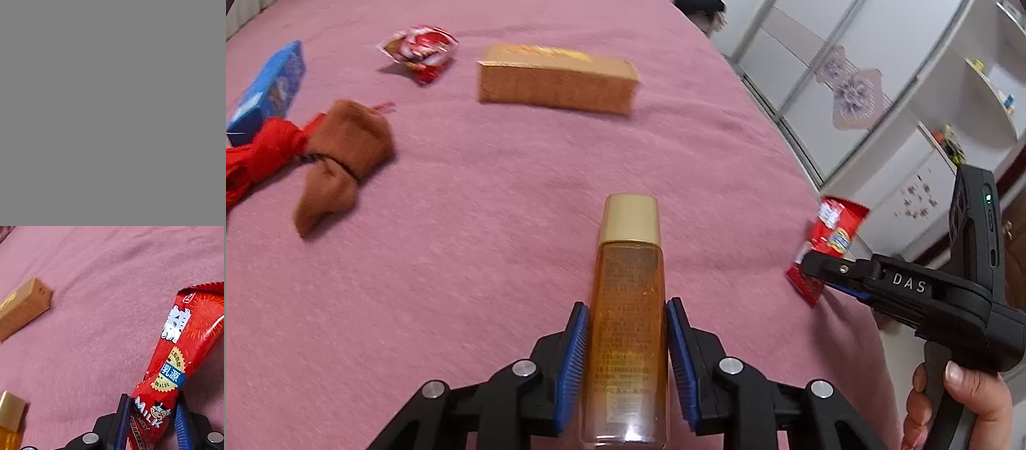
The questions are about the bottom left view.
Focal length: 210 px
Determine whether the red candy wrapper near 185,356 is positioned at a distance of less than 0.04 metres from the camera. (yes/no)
no
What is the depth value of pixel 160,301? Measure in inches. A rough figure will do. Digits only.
7
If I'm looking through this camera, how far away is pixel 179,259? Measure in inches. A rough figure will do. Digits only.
7
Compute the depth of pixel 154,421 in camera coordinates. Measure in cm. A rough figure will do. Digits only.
10
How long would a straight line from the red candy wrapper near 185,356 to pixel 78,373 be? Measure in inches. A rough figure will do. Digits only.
4
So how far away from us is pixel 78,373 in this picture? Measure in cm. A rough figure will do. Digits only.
18
